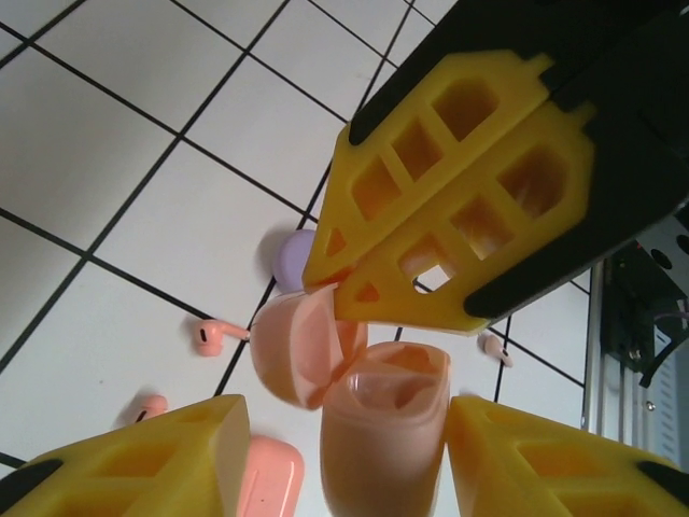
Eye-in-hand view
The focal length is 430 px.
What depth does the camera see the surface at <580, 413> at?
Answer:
Somewhere near 37.5 cm.
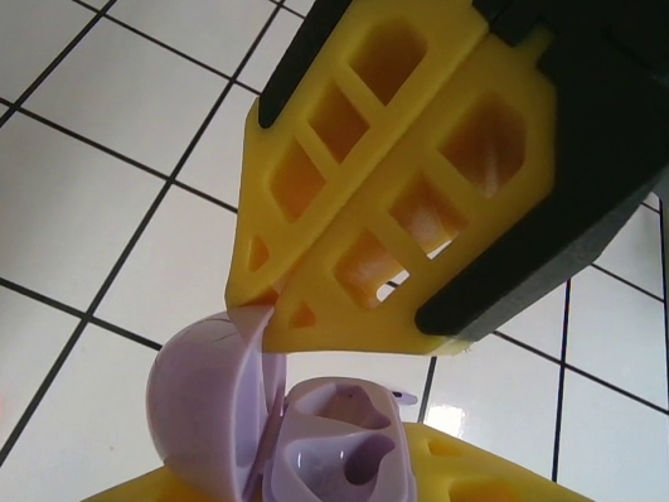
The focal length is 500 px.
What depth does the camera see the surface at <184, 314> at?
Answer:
Somewhere near 28.0 cm.
